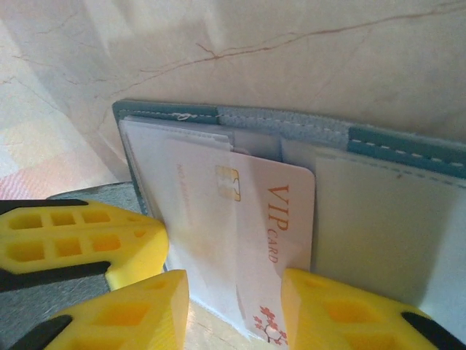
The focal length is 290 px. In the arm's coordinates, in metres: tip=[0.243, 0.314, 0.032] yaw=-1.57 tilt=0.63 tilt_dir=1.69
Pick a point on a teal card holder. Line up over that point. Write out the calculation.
Teal card holder: pixel (393, 146)
Spot straight below the gripper: (253, 261)
Offset right in the image ≈ 0.031 m
Offset up in the image ≈ 0.051 m
Image right, in the arm's axes = (cos(yaw), sin(yaw)) = (cos(-1.57), sin(-1.57)) = (0.001, -1.000)
Image up, in the arm's axes = (-sin(yaw), cos(yaw)) = (1.000, 0.001)
Move = offset right · image right + offset up · image up = 0.031 · (0.001, -1.000) + 0.051 · (1.000, 0.001) = (0.051, -0.031) m
Target = tip + move = (0.243, 0.314) + (0.051, -0.031) = (0.294, 0.283) m
Length of the move = √(0.051² + (-0.031)²) = 0.060 m
Lined up to begin with (within 0.02 m)? 0.060 ≥ 0.02, so no
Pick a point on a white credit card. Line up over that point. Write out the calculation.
White credit card: pixel (277, 211)
Spot straight below the gripper: (253, 261)
Offset right in the image ≈ 0.007 m
Offset up in the image ≈ 0.025 m
Image right, in the arm's axes = (cos(yaw), sin(yaw)) = (cos(-1.57), sin(-1.57)) = (0.001, -1.000)
Image up, in the arm's axes = (-sin(yaw), cos(yaw)) = (1.000, 0.001)
Move = offset right · image right + offset up · image up = 0.007 · (0.001, -1.000) + 0.025 · (1.000, 0.001) = (0.025, -0.007) m
Target = tip + move = (0.243, 0.314) + (0.025, -0.007) = (0.268, 0.307) m
Length of the move = √(0.025² + (-0.007)²) = 0.026 m
Lined up to begin with (within 0.02 m)? 0.026 ≥ 0.02, so no
